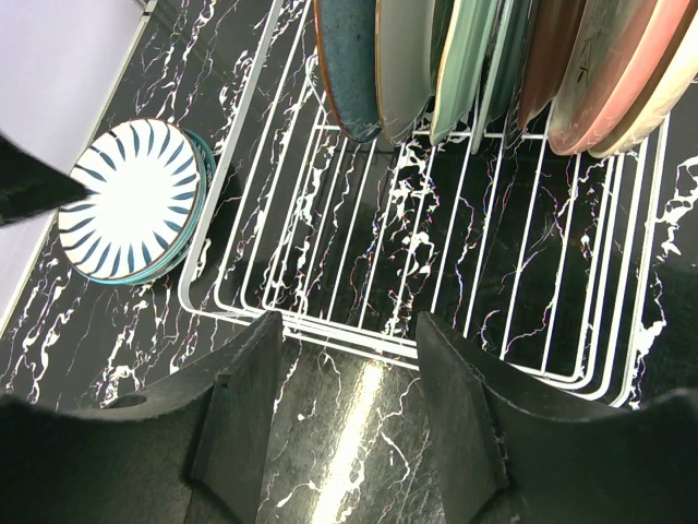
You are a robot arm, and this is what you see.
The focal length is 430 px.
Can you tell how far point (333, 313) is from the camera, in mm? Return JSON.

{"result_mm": 406}

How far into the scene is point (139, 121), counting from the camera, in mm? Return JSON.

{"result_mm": 527}

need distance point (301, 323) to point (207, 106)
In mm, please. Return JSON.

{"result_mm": 349}

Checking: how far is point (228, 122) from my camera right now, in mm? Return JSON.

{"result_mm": 527}

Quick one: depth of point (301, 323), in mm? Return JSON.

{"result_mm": 357}

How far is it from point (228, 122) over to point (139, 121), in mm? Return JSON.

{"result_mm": 112}

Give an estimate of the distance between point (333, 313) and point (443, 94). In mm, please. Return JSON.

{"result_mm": 220}

